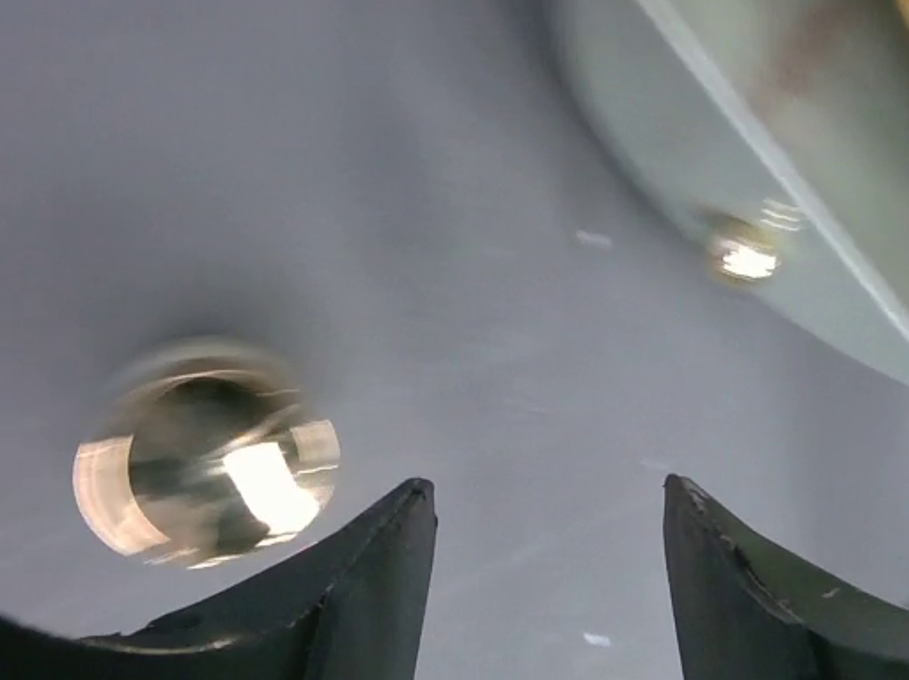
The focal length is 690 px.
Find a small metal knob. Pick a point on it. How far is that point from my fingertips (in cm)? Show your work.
Where the fingertips would meet: at (546, 494), depth ~ 14.9 cm
Small metal knob: at (208, 466), depth ~ 22.1 cm
Ahead = object depth - fingertip depth = 22.1 - 14.9 = 7.2 cm
Right of the fingertips ~ -10.8 cm
Down from the fingertips ~ 0.1 cm
Total distance = sqrt(ahead**2 + right**2 + down**2) = sqrt(7.2**2 + (-10.8)**2 + 0.1**2) = 13.0 cm
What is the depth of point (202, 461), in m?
0.22
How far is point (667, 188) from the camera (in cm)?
23.5
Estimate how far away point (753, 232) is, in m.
0.22
